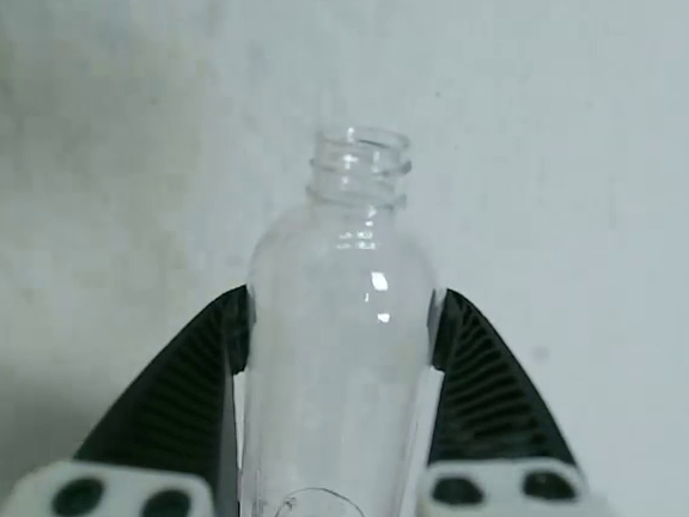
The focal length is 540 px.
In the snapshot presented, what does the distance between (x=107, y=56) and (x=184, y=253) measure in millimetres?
85

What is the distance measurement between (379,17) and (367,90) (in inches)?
1.19

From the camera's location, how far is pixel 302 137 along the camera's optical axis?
0.23m

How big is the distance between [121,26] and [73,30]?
0.02 m

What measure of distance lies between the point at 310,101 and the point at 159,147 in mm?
67

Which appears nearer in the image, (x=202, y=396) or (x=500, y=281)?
(x=202, y=396)

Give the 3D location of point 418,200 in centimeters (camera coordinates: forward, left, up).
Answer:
(24.6, -3.4, 2.7)

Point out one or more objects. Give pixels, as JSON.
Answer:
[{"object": "uncapped bottle", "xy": [339, 244]}]

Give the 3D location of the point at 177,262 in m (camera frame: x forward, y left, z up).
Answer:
(0.237, 0.073, -0.002)

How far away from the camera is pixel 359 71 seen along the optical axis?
0.23m

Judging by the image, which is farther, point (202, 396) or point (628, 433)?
point (628, 433)

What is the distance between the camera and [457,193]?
0.814ft

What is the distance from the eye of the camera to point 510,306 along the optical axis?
0.26 meters

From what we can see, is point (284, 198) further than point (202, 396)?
Yes

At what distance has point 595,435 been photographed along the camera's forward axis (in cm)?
28.0

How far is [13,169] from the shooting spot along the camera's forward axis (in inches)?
8.76

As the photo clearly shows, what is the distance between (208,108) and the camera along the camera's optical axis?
22.7 cm

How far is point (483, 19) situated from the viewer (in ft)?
0.77
